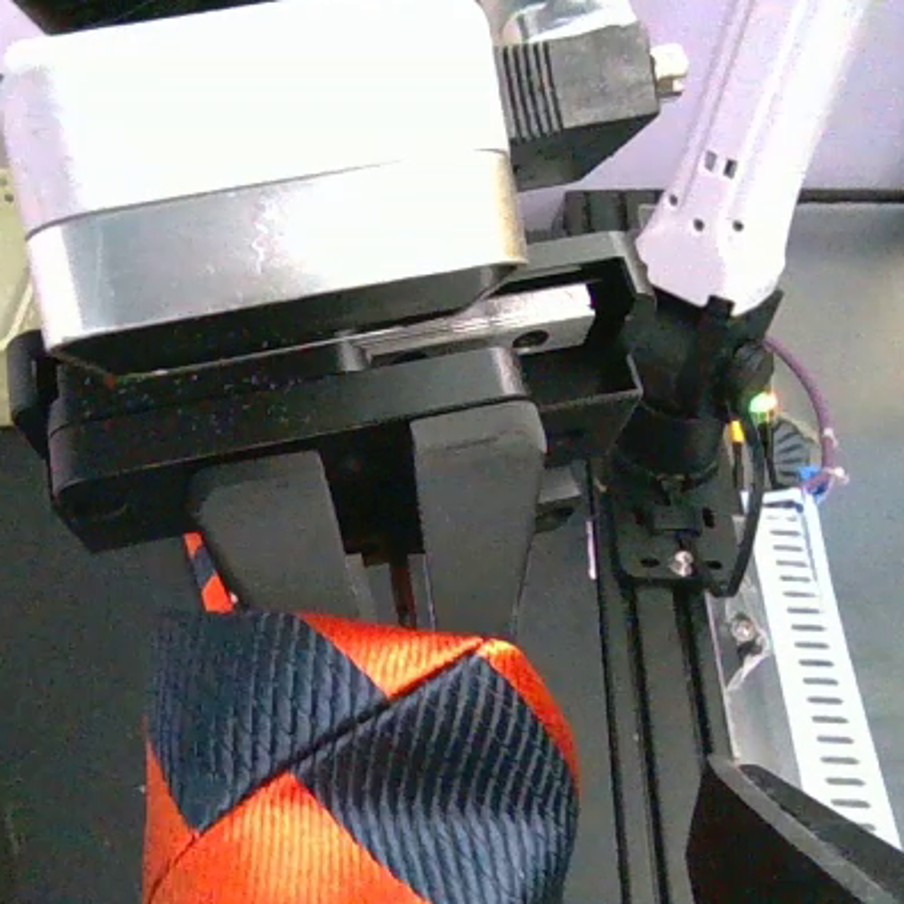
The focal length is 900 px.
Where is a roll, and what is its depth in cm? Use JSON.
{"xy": [355, 825], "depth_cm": 7.0}
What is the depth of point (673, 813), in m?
0.439
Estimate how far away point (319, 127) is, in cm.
7.3
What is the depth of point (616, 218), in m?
0.752
